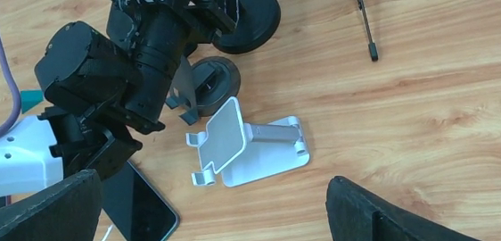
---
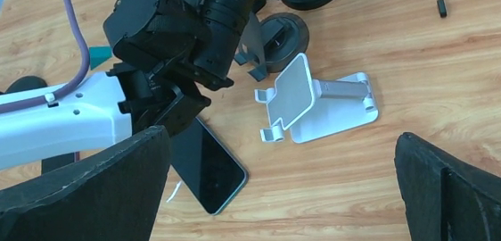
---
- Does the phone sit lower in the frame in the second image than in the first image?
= no
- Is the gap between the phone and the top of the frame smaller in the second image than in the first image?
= yes
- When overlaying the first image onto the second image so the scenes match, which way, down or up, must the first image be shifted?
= up
